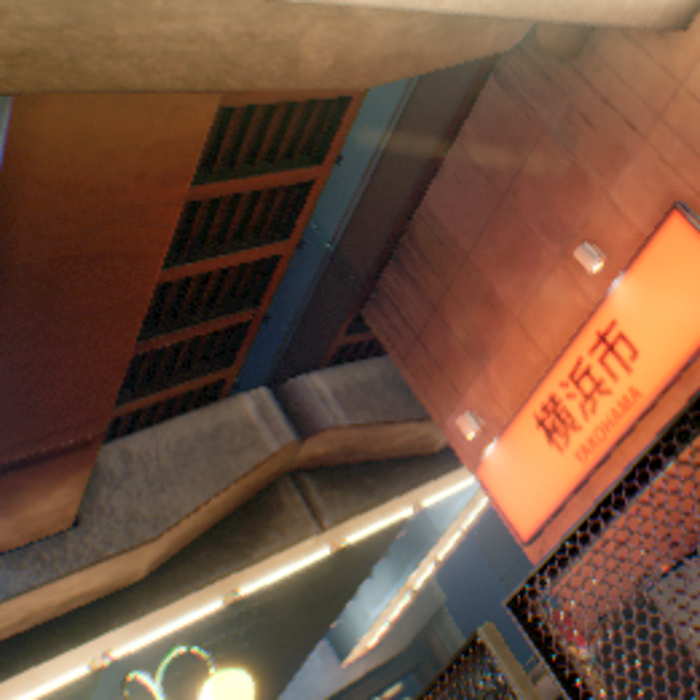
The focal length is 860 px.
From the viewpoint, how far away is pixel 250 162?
13.6 m

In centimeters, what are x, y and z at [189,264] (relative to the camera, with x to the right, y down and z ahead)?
(-239, -144, 1429)

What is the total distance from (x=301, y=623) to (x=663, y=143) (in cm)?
2301

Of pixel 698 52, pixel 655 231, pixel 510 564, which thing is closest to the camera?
pixel 698 52

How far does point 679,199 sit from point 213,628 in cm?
2431

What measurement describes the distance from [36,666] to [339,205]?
9.31 m

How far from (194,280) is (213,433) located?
12.7 ft

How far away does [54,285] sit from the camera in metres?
11.0

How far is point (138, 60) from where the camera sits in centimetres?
777

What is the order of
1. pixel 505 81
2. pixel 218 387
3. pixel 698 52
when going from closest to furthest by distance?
pixel 698 52 < pixel 505 81 < pixel 218 387

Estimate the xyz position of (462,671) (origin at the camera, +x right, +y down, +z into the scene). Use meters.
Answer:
(0.43, 1.11, 3.22)

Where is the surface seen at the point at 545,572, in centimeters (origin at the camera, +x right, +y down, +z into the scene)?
(63, 68, 274)

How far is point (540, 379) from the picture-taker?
1418 cm

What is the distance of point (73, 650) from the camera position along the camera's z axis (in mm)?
16461

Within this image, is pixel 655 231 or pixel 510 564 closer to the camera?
pixel 655 231

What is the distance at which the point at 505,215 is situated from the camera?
46.6ft

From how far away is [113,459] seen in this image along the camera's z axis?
17.0m

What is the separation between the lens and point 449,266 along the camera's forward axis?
15.7 m

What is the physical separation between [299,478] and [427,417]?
9.88 ft

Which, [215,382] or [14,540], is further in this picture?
[215,382]

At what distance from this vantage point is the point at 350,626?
127ft

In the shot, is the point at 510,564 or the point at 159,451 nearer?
the point at 159,451

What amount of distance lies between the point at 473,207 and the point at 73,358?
21.6 ft
